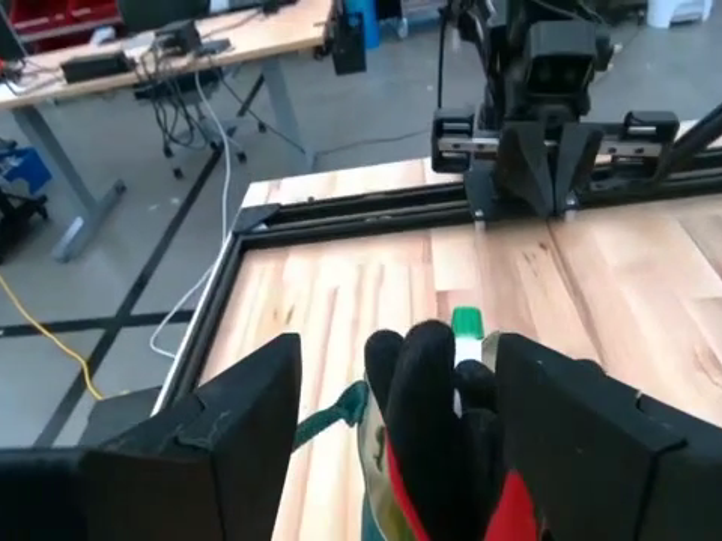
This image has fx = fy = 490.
1. What three-part shift, in the hand's frame, reaches the red-and-black gloves near [438, 429] in cm? Round it. Count left and up and forward as positive.
(-1, -4, 3)
2. I need to line up with the green spray bottle near [467, 326]. How far sideways in cm? Round it. Count left as positive.
-4
3. Compute the distance along the gripper's forward axis from the finger tips to the green spray bottle near [467, 326]. Report lengths in cm. Round it.
10
